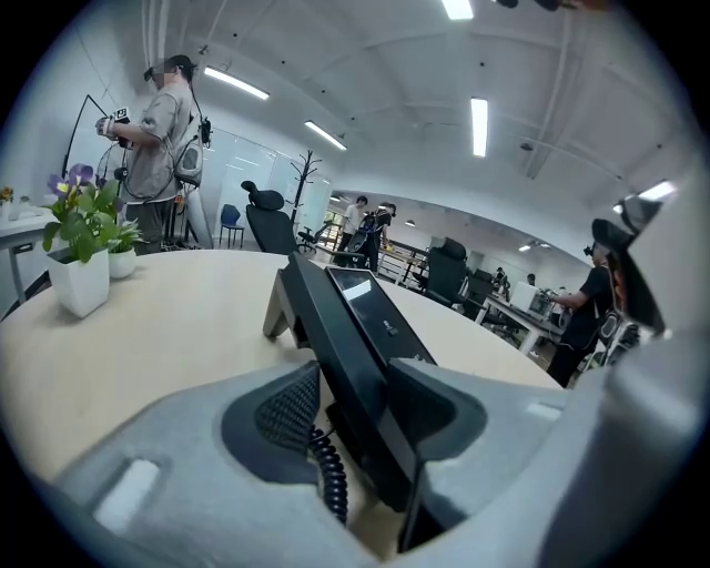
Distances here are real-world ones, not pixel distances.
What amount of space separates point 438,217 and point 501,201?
2.67m

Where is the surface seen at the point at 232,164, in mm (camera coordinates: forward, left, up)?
(2792, 2719, 2588)

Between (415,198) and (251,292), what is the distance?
446.3 cm

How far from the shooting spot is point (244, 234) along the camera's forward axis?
364.8 centimetres

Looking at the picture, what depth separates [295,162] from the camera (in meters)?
3.89

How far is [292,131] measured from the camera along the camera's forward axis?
3.34 m

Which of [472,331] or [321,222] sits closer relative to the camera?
[472,331]

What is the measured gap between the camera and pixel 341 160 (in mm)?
4903

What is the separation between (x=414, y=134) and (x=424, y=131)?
12.52 inches

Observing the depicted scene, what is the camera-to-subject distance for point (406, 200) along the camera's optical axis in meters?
4.12

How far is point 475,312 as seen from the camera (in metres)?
2.02

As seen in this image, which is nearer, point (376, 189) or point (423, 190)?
point (423, 190)

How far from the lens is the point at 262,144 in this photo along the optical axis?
9.967 ft

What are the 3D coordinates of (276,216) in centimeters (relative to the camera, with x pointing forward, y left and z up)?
(96.1, 48.9, 40.2)

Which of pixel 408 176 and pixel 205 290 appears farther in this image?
pixel 408 176

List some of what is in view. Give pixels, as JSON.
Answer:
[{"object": "handset", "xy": [334, 326]}, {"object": "coiled cord", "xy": [332, 477]}]

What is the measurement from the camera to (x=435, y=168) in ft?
11.23

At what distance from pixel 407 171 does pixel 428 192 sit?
85.2 centimetres
